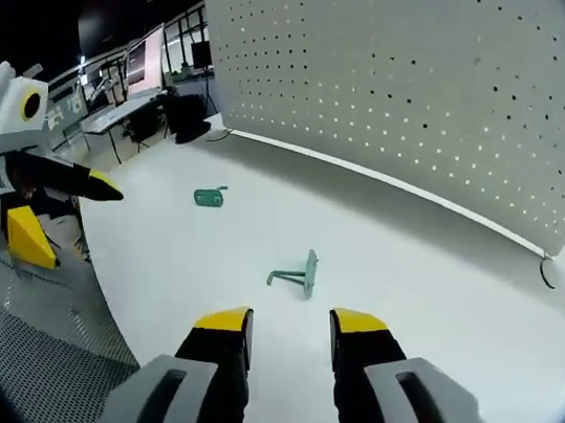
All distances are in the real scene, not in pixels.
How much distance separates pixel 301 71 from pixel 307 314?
316 millimetres

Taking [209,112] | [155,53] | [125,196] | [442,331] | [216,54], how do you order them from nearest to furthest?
[442,331]
[125,196]
[216,54]
[155,53]
[209,112]

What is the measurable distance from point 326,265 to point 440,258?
131mm

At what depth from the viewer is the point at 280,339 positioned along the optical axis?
0.520 feet

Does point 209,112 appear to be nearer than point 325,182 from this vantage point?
No

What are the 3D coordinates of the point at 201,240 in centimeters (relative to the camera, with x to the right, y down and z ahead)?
(-9.5, 3.4, 24.8)

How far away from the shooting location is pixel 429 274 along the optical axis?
18.3 centimetres

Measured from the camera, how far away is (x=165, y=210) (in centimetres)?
29.4

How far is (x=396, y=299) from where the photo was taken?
6.74 inches

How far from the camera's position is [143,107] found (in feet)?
1.703

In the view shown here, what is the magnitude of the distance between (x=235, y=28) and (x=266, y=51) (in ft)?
0.298

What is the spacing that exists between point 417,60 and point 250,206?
27.9 cm

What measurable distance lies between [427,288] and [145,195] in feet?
1.390

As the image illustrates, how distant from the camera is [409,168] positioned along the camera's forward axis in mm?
263

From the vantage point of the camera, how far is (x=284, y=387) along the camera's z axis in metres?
0.127

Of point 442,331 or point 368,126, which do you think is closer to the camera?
point 442,331

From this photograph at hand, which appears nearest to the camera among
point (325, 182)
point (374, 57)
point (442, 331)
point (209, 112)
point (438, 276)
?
point (442, 331)

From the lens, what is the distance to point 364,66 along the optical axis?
0.221m

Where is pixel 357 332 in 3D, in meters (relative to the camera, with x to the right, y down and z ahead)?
(0.031, 0.051, 0.080)

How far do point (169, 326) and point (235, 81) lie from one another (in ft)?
1.387

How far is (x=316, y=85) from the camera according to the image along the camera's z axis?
0.283 m

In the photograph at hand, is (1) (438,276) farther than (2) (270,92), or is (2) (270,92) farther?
(2) (270,92)

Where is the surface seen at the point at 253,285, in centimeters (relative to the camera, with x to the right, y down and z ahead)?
(-2.8, 7.0, 20.0)
